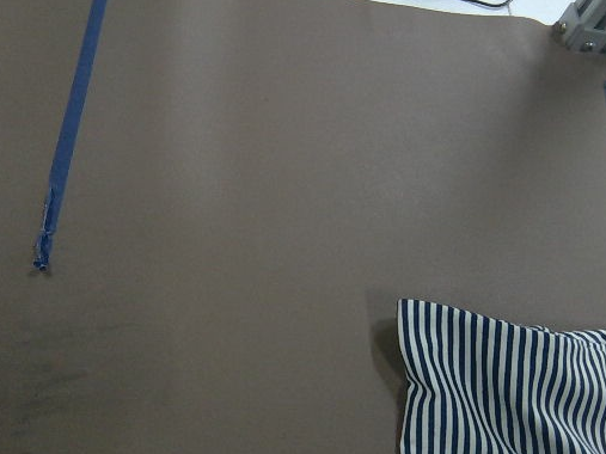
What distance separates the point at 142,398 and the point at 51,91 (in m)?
0.207

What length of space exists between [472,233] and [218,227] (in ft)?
0.541

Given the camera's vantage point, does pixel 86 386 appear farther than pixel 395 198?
No

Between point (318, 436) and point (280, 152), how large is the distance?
18.0cm

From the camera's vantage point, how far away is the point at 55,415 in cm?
27.1

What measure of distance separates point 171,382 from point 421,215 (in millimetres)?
186

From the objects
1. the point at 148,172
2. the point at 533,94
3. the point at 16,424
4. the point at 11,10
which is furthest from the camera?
the point at 533,94

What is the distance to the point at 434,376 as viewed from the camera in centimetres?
30.7

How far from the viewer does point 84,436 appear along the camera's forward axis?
268 millimetres

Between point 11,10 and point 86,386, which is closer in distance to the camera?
point 86,386

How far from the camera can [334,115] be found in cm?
39.1

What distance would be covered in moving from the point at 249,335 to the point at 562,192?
0.807ft

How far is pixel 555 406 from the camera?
309 millimetres

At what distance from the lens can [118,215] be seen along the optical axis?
327 millimetres

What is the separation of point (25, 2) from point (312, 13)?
205 millimetres

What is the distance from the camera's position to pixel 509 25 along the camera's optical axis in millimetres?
470

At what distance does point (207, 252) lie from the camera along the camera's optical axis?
325mm

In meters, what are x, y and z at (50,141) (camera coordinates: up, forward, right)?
(0.052, 0.344, -0.153)

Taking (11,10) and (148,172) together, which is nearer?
(148,172)

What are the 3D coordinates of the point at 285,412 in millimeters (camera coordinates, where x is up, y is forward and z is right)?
(-97, 288, -9)

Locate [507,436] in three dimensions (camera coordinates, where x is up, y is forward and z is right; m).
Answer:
(-0.115, 0.300, 0.112)

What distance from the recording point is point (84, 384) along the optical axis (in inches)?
11.02

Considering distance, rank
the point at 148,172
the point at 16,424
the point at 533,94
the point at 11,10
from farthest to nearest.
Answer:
1. the point at 533,94
2. the point at 11,10
3. the point at 148,172
4. the point at 16,424
